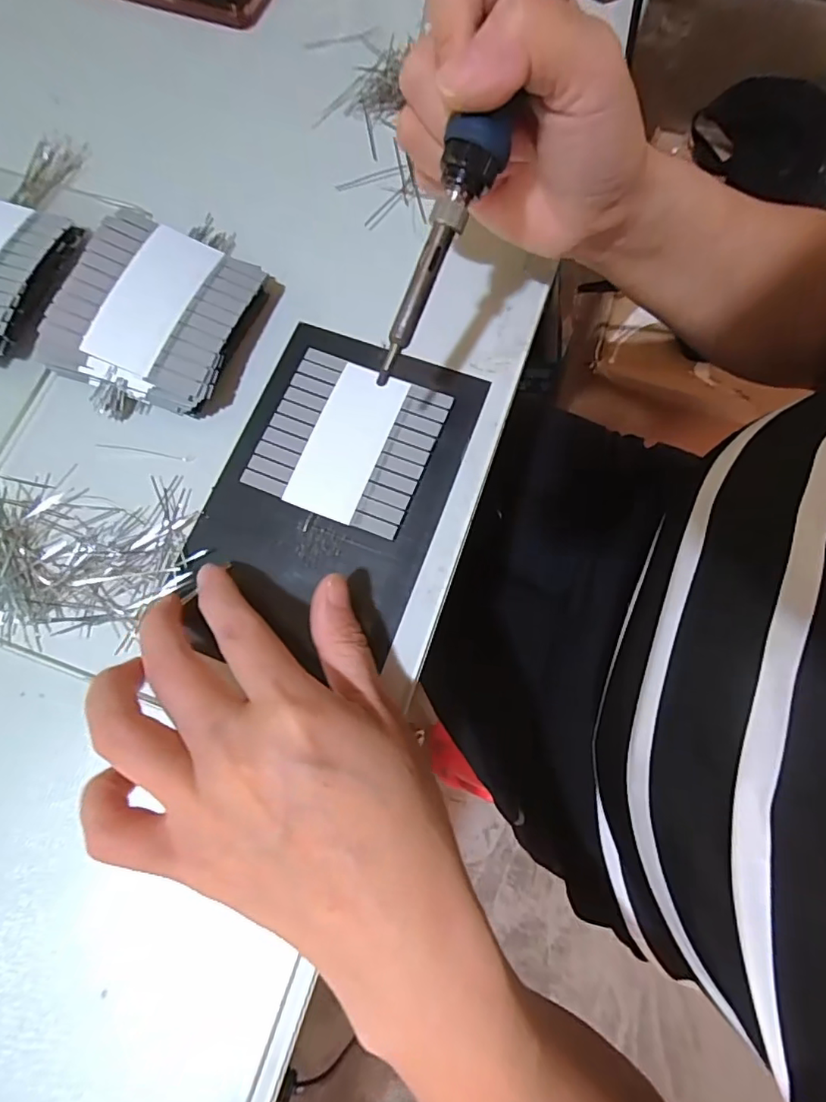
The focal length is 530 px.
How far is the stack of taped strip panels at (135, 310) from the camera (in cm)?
26.4
